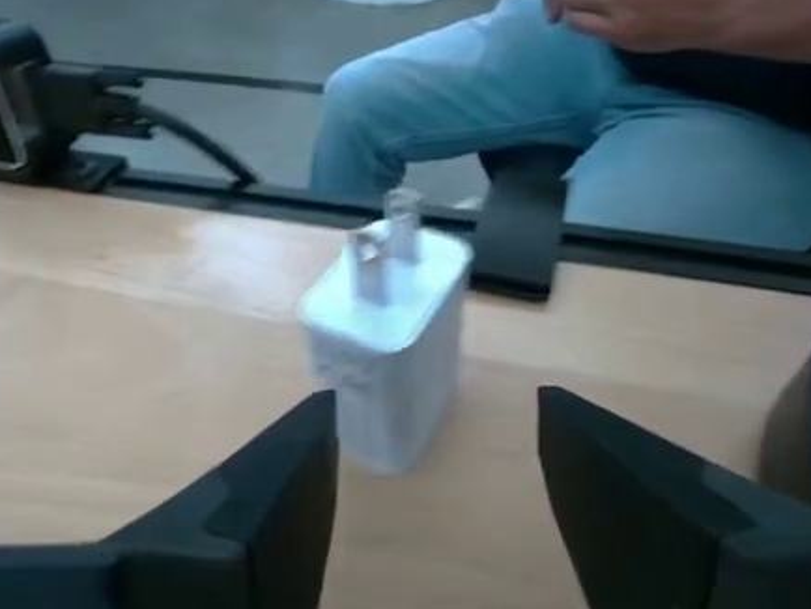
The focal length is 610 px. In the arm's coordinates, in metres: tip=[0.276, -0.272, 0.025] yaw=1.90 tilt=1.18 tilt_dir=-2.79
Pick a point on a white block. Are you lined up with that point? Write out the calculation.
White block: pixel (385, 355)
Spot straight below the gripper: (431, 498)
Offset right in the picture ≈ -0.008 m
Offset up in the picture ≈ 0.005 m
Picture right, in the arm's axes = (cos(yaw), sin(yaw)) = (cos(1.90), sin(1.90)) = (-0.323, 0.946)
Picture up, in the arm's axes = (-sin(yaw), cos(yaw)) = (-0.946, -0.323)
Move = offset right × picture right + offset up × picture up = -0.008 × (-0.323, 0.946) + 0.005 × (-0.946, -0.323) = (-0.002, -0.009) m
Goal = tip + move = (0.276, -0.272) + (-0.002, -0.009) = (0.274, -0.281) m
Length of the move = √((-0.002)² + (-0.009)²) = 0.009 m
Lined up (within 0.02 m)? 0.009 < 0.02, so yes
